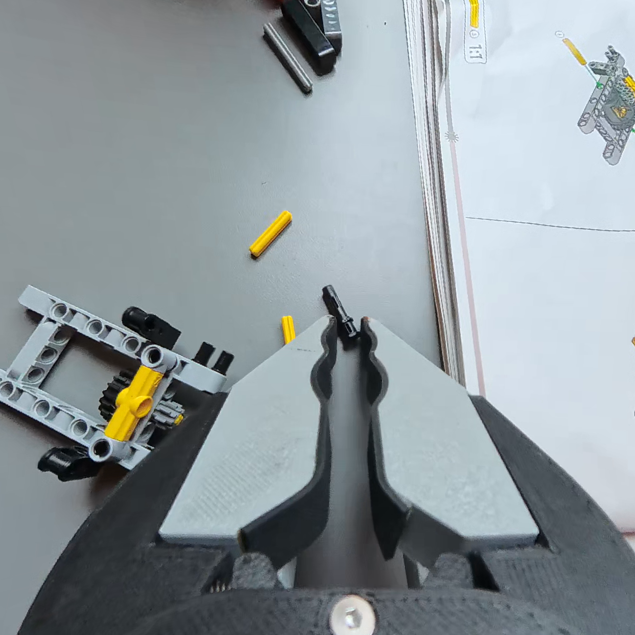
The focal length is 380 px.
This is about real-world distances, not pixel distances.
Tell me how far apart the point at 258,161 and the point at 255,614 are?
171 mm

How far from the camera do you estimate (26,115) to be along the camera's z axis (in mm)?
190

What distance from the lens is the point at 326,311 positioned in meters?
0.157

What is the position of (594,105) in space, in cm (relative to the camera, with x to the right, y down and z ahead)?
(13.2, -9.9, 18.1)

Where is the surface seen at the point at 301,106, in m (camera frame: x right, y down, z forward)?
(-0.006, -0.095, 0.189)

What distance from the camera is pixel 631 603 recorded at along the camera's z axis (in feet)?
0.155

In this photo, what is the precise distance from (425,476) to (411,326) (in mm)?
90

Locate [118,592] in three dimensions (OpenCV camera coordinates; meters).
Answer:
(-0.029, 0.041, 0.055)

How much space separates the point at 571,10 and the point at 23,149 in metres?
0.268

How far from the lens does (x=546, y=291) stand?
5.81 inches

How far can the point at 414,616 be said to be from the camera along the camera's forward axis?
0.148 ft

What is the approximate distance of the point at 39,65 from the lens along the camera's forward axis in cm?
19.9

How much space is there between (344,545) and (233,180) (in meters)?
0.155

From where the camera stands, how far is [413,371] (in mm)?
101

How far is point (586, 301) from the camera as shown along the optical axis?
0.146m

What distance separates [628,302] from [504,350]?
0.060 metres

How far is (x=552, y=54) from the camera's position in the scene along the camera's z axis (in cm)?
19.0
